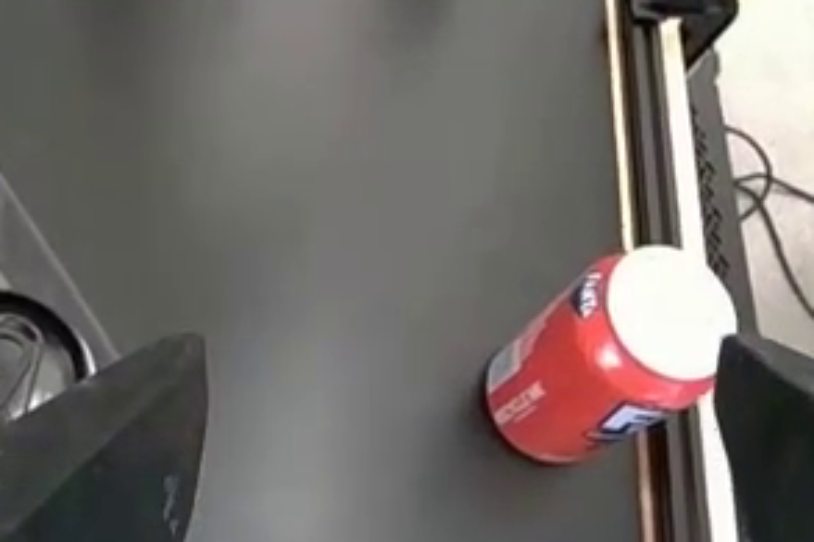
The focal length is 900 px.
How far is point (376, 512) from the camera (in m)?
0.405
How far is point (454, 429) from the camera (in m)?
0.432
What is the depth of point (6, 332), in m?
0.242
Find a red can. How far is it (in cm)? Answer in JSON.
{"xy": [612, 365], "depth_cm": 33.8}
